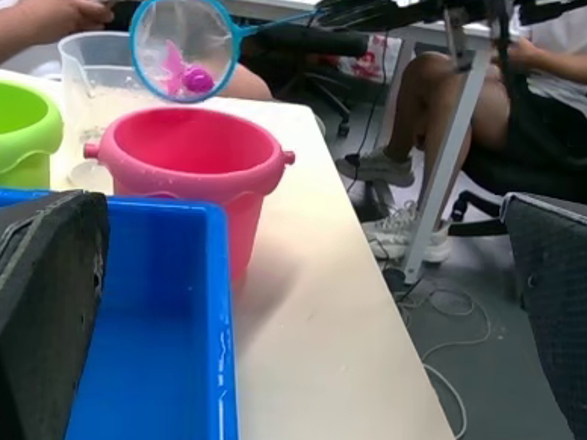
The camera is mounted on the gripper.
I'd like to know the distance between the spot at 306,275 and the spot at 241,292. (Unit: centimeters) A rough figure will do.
roughly 5 cm
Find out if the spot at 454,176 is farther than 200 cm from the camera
no
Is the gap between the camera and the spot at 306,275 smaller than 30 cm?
no
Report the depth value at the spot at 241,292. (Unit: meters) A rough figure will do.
roughly 0.39 m
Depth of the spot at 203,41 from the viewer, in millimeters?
roughly 402 mm
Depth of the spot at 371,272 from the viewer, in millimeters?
roughly 427 mm
